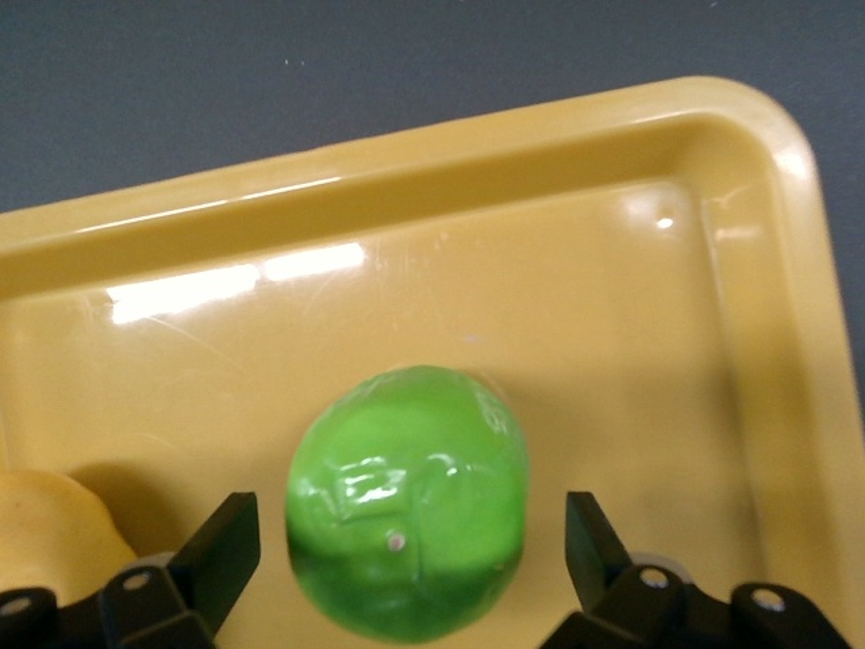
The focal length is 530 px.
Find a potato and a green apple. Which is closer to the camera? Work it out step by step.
Potato: at (47, 534), depth ~ 15.9 cm
Green apple: at (406, 521), depth ~ 12.6 cm
Comparison: 12.6 < 15.9
Closer to the camera: green apple
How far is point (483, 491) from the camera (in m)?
0.13
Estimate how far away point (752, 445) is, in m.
0.19
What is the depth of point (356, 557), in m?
0.13
